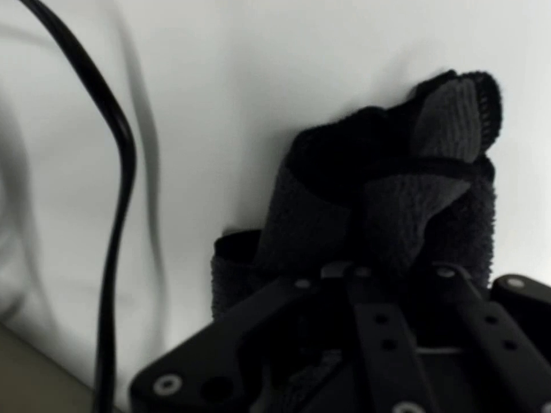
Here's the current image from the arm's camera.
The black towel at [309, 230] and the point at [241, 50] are 84 mm apart.
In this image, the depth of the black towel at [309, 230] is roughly 143 mm.
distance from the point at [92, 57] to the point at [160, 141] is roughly 44 mm
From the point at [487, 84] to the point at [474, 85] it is 5 mm.
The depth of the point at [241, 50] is 176 mm.
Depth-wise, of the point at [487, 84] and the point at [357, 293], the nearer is the point at [357, 293].
